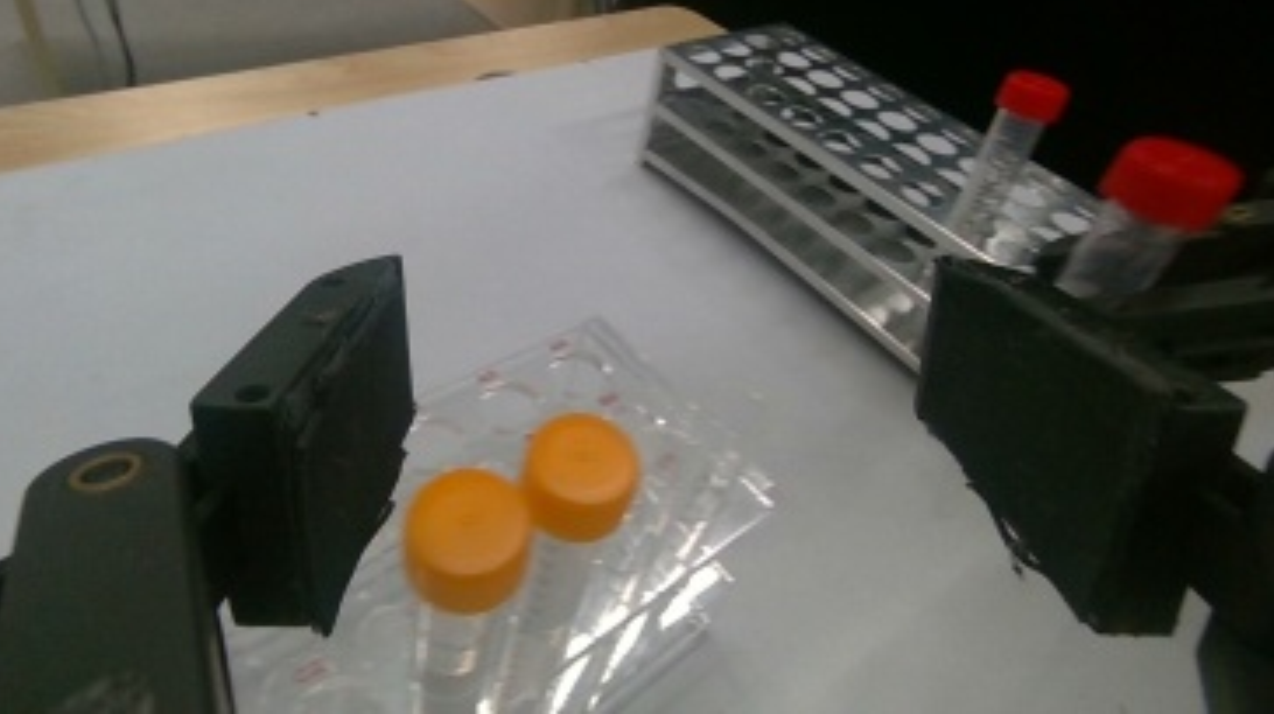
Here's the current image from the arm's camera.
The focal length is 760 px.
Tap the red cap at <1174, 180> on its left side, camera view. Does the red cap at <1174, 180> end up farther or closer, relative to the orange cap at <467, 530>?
farther
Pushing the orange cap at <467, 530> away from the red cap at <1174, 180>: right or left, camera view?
left
